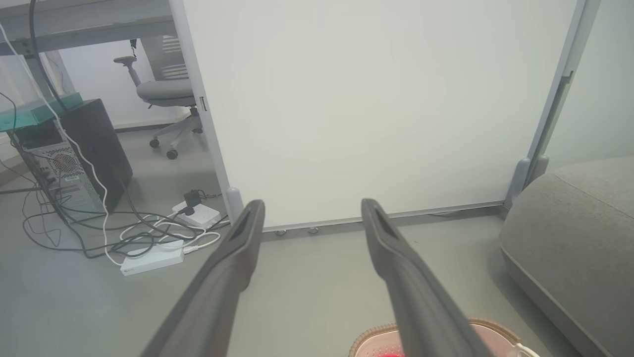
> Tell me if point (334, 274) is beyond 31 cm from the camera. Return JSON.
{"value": true}
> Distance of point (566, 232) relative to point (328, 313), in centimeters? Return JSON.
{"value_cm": 53.0}
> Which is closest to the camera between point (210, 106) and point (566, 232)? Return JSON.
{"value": "point (566, 232)"}
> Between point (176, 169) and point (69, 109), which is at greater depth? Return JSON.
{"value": "point (176, 169)"}
